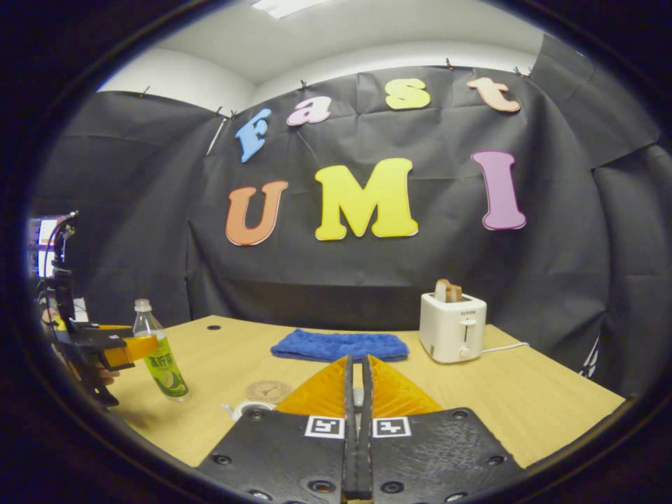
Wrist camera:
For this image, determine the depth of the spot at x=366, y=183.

748 millimeters

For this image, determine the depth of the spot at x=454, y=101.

627 millimeters

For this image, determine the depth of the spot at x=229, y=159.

1027 millimeters

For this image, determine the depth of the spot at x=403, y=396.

83 millimeters

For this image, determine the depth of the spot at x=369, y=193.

739 millimeters

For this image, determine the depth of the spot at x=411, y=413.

67 millimeters

